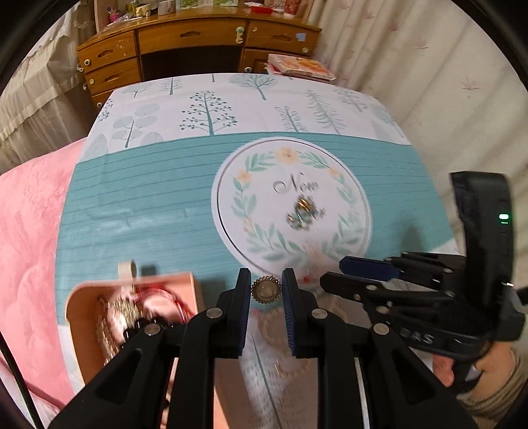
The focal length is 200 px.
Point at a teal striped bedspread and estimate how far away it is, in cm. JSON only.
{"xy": [139, 197], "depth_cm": 20.4}
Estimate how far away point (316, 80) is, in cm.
63.9
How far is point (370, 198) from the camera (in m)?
0.264
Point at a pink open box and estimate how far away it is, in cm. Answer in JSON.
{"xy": [139, 317], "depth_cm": 13.5}
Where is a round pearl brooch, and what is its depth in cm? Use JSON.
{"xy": [266, 290], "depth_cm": 12.7}
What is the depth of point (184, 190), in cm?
21.8
